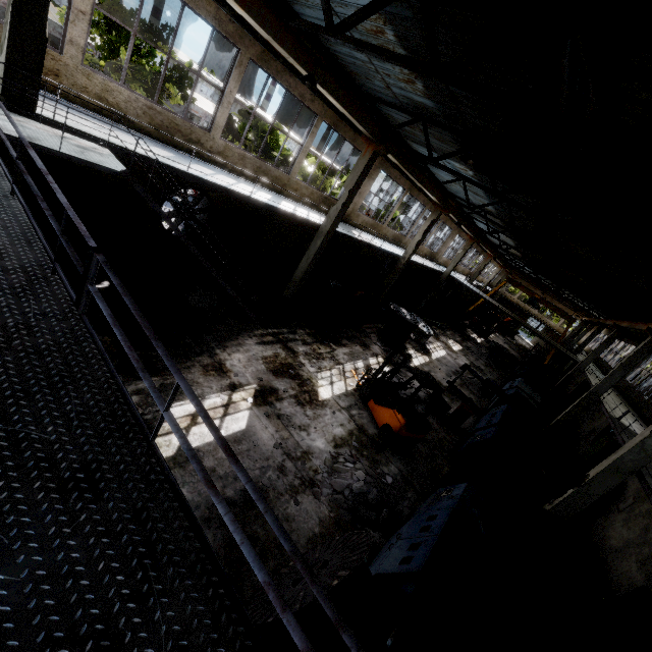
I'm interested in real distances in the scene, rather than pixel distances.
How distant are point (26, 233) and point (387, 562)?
7016 millimetres

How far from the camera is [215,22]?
932 centimetres

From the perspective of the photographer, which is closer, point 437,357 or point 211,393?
point 211,393

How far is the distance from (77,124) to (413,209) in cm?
7225

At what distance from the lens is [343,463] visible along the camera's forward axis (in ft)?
28.5

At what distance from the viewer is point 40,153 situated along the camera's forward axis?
340 inches

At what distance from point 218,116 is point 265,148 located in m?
20.3

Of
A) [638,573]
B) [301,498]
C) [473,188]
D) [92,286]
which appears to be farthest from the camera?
[473,188]

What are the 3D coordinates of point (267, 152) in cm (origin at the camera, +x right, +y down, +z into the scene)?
(-523, -1550, 2909)

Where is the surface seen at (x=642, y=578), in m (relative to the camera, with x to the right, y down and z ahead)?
(9.26, 7.38, 9.54)

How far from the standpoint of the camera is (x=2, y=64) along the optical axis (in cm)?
542

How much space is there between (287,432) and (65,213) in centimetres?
725

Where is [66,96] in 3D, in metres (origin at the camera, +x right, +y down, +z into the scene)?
(-6.59, -5.84, 8.28)

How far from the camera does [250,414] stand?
860cm

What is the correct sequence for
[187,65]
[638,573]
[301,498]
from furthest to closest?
[187,65]
[638,573]
[301,498]

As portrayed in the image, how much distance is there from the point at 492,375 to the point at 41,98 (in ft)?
91.9

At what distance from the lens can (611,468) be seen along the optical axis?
878cm

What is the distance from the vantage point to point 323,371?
1238 cm

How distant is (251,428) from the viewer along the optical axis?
8.22 metres

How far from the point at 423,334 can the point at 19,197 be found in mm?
20611

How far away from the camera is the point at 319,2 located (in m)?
9.06

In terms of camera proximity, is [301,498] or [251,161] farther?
[251,161]
